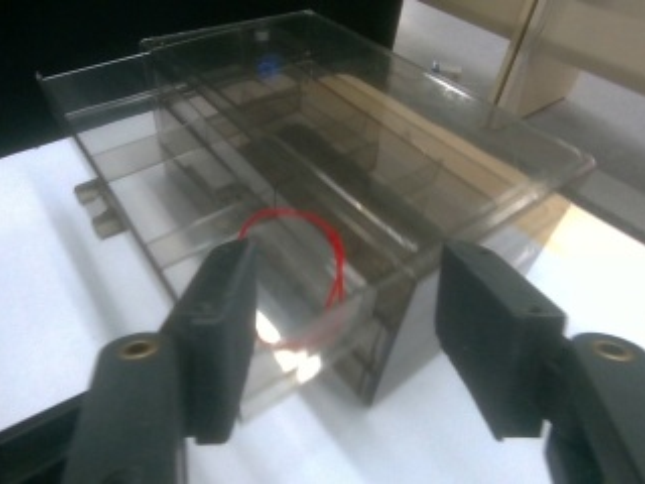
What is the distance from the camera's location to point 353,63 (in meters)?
0.318

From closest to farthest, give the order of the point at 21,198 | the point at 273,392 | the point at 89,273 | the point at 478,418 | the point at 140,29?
the point at 273,392
the point at 478,418
the point at 89,273
the point at 21,198
the point at 140,29

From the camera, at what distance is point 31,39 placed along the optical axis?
736 mm

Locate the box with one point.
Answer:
[317,172]

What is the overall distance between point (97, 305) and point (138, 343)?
0.706 feet

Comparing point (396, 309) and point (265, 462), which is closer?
point (396, 309)

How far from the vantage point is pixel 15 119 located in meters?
0.790

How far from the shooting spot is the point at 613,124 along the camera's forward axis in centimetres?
175.7

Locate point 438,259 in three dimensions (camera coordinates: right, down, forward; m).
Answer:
(0.042, 0.006, 0.160)

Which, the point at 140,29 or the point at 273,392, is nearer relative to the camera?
the point at 273,392

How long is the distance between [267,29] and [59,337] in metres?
0.245

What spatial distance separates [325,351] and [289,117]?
240 millimetres

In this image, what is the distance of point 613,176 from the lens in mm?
1513

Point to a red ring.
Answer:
(303, 277)

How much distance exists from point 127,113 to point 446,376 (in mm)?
265

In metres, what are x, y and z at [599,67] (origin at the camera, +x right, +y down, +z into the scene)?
(0.816, -0.514, 1.307)

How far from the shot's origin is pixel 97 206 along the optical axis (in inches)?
7.64

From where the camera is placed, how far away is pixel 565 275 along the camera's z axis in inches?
11.87

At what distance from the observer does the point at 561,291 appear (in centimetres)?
29.1
